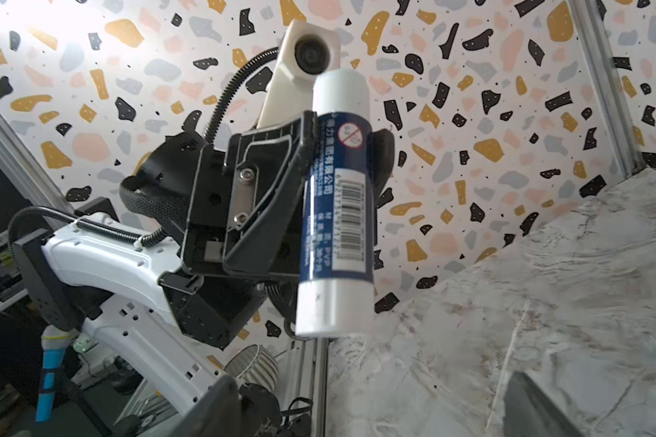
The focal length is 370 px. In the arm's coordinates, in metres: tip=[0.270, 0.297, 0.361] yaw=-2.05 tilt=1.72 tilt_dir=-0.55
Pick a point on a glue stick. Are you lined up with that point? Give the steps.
Glue stick: at (338, 198)
Spot straight below the gripper: below the picture
Offset right in the picture: about 0.006 m
Offset up in the picture: about 0.039 m
Picture right, in the arm's axes = (cos(yaw), sin(yaw)) = (cos(-2.05), sin(-2.05)) = (-0.461, -0.887)
Picture up, in the arm's axes = (-sin(yaw), cos(yaw)) = (0.887, -0.461)
Move = offset right * picture right + offset up * picture up = 0.006 * (-0.461, -0.887) + 0.039 * (0.887, -0.461) = (0.032, -0.023) m
Target = tip + move = (0.270, 0.297) + (0.032, -0.023) = (0.302, 0.274) m
Length of the move = sqrt(0.032^2 + (-0.023)^2) = 0.039 m
Lined up (within 0.02 m)? 0.039 >= 0.02, so no
